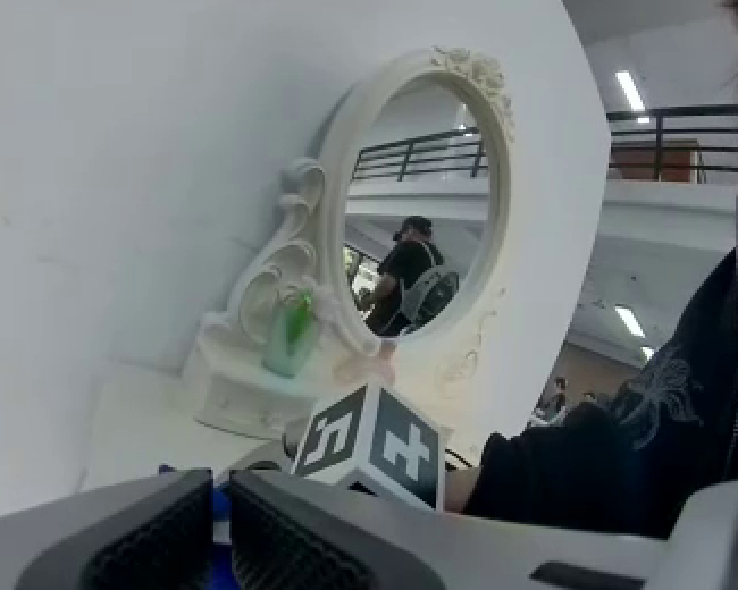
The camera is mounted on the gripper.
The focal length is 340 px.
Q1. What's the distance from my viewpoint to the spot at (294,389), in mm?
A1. 468mm

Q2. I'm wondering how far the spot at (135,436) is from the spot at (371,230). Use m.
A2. 0.540m

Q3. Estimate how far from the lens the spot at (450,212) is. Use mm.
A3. 812mm

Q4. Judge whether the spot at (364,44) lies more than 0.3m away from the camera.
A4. Yep

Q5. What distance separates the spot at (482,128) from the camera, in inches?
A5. 32.4in

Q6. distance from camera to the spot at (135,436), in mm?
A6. 304mm

